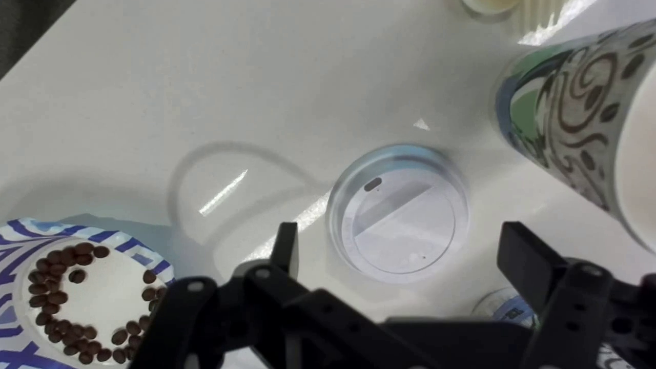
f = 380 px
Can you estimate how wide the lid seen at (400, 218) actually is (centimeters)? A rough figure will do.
Approx. 9 centimeters.
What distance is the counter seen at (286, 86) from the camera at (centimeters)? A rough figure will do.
Approx. 21 centimeters.
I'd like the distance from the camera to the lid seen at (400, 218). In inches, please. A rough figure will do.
Approx. 9 inches.
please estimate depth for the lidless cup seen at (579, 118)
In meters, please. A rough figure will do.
Approx. 0.13 meters.
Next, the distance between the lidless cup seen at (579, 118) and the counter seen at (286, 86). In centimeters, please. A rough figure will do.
Approx. 14 centimeters.
